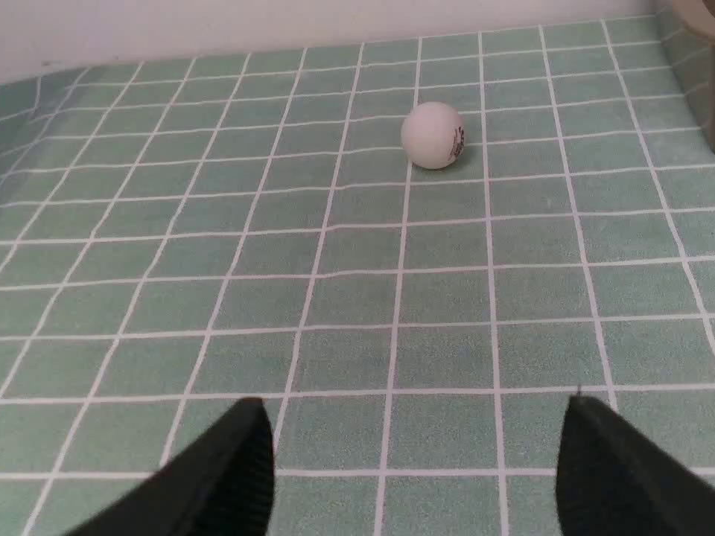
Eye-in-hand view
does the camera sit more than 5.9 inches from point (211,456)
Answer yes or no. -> No.
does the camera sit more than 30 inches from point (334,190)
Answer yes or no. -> No.
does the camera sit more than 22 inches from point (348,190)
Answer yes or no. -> No.
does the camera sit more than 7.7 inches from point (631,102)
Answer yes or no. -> Yes.
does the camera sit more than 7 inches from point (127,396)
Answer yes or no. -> Yes.
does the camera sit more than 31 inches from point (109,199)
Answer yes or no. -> No.
